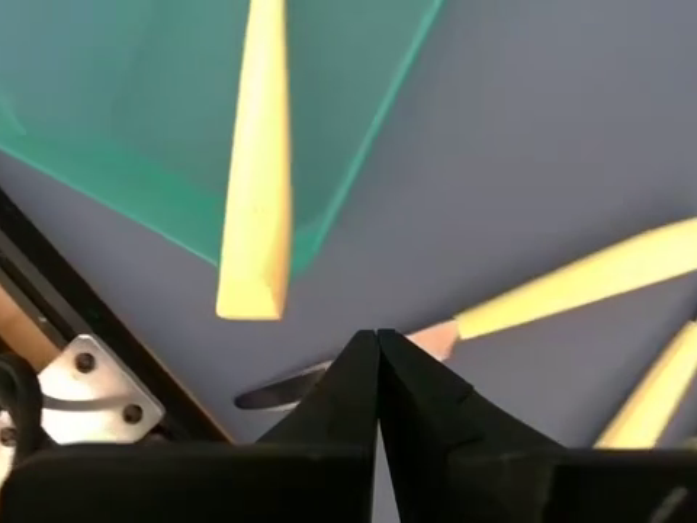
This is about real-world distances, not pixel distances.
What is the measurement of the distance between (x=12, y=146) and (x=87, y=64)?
6.1 cm

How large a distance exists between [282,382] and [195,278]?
0.07 meters

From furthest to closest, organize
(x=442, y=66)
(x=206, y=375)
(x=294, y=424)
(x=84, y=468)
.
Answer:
(x=206, y=375)
(x=442, y=66)
(x=294, y=424)
(x=84, y=468)

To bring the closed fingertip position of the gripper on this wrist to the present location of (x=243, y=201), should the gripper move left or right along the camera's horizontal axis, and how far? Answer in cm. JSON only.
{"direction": "left", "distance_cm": 3.7}

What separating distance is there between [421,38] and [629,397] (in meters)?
0.18

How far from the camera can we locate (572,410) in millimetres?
221

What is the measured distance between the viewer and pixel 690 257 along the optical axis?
0.632ft

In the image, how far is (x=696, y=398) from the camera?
0.707ft

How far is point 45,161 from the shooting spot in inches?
6.74

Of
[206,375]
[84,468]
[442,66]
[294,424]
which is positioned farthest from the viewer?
[206,375]

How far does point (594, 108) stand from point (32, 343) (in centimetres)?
27.3

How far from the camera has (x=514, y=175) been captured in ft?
0.68

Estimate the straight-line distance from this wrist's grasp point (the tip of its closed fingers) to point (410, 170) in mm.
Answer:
117

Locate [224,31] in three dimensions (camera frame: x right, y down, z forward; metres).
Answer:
(-0.054, -0.099, 0.200)

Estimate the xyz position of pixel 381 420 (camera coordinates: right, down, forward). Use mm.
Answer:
(6, 31, 92)

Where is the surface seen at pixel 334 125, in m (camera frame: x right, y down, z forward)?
(-0.006, -0.059, 0.206)

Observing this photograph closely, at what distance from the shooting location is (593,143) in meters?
0.20

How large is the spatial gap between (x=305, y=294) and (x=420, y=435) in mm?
150

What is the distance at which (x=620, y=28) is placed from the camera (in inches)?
7.70

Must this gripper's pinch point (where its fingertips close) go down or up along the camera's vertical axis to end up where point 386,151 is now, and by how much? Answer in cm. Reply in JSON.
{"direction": "up", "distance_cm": 6.8}

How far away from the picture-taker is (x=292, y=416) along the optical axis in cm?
6.5

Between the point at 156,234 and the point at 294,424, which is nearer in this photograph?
the point at 294,424

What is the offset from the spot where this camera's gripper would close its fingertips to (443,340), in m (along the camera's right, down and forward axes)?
(0.038, 0.016, 0.107)

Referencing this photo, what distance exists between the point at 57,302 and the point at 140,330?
38 millimetres

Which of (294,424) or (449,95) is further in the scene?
(449,95)

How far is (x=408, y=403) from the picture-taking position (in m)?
0.08
